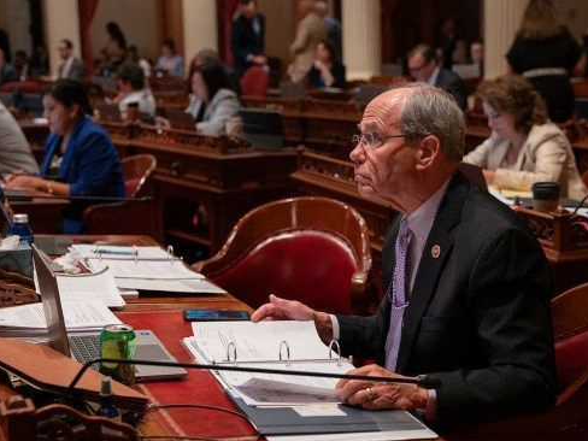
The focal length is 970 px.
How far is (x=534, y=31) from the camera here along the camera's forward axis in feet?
19.4

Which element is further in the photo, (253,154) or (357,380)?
(253,154)

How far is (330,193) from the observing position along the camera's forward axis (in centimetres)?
444

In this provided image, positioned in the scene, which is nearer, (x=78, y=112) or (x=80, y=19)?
(x=78, y=112)

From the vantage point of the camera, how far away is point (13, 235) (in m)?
2.59

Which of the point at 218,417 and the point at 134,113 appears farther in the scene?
the point at 134,113

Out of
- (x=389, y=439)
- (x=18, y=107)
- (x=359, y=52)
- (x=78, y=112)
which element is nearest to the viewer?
(x=389, y=439)

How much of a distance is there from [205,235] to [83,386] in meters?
4.42

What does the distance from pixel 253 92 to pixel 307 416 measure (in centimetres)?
763

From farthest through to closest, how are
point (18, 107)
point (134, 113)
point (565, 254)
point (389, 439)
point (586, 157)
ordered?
point (18, 107)
point (134, 113)
point (586, 157)
point (565, 254)
point (389, 439)

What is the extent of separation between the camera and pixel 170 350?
205 cm

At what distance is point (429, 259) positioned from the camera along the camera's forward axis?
1.92 metres

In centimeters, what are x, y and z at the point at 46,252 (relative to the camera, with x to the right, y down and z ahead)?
(-75, 10, 292)

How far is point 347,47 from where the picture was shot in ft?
35.1

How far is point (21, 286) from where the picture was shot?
7.54ft

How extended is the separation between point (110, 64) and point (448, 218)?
37.5 feet

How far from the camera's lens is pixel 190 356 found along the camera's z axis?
2.00 metres

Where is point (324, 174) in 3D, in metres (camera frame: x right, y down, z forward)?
(0.14, -0.22, 4.55)

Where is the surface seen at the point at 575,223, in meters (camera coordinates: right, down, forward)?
(0.84, 0.01, 2.97)

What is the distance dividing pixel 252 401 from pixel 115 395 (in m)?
0.29

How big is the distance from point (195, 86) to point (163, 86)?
4759 mm

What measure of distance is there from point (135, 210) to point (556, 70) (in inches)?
108

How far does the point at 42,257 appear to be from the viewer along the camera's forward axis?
6.11ft
